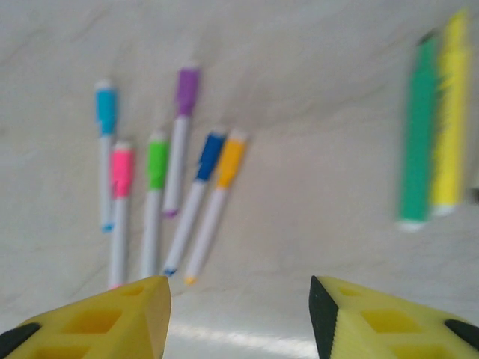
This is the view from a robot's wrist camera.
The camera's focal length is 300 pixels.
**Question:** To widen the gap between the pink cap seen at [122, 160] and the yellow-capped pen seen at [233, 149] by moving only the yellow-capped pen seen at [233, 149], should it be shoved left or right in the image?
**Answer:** right

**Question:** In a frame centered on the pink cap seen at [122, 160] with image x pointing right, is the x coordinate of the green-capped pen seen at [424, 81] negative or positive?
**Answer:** positive

